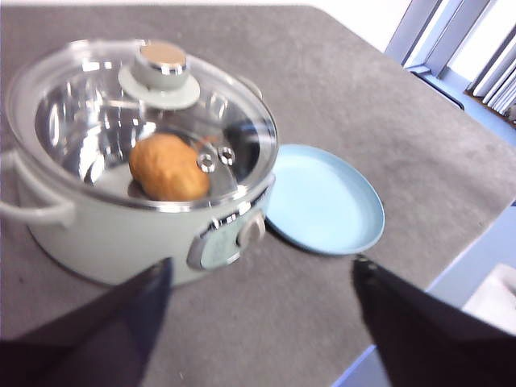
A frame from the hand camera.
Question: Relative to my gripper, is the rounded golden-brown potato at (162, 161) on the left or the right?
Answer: Left

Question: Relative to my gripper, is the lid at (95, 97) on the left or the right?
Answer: Left

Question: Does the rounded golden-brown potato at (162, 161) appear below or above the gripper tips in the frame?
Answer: Above

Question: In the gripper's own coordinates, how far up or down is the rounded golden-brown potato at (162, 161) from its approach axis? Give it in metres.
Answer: Down by 0.024 m

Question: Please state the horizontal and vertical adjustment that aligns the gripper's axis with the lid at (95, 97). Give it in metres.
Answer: Left by 0.177 m; up by 0.032 m

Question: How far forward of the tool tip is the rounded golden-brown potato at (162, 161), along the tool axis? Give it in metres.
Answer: 0.231 m

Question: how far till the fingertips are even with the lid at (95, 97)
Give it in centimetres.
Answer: 28.2 cm

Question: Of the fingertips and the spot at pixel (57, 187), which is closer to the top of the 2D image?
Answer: The spot at pixel (57, 187)

